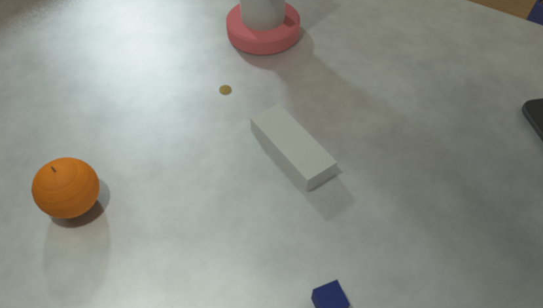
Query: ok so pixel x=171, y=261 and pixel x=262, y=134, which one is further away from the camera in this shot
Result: pixel x=262, y=134
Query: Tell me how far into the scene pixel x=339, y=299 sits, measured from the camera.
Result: approx. 47.9 cm
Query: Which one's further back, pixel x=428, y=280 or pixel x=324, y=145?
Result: pixel x=324, y=145
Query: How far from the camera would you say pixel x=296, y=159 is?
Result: approx. 60.4 cm
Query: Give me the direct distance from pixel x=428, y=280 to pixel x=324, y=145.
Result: approx. 24.4 cm
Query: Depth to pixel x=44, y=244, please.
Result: approx. 55.9 cm
